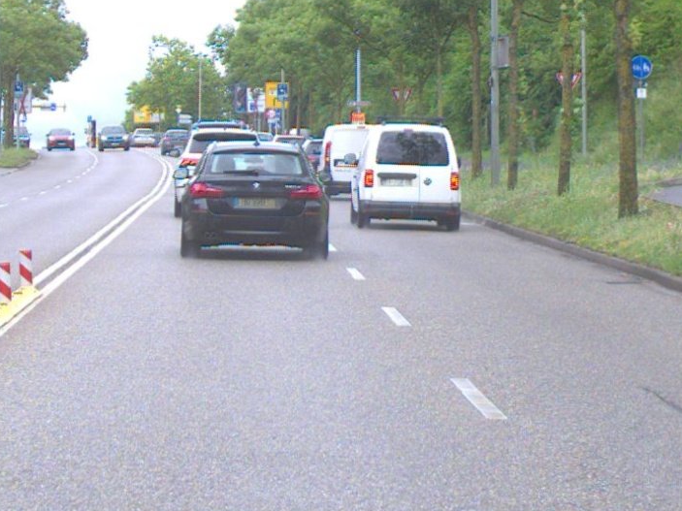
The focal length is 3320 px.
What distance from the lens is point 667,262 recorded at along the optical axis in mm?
38956

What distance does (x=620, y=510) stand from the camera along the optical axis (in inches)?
545

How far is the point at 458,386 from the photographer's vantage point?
66.4 ft

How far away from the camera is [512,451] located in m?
16.4

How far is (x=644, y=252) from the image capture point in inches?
1635

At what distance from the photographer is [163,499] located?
13891 mm

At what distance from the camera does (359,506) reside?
45.0ft

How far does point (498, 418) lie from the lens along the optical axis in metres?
18.3

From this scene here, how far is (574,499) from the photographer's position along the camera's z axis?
1419cm
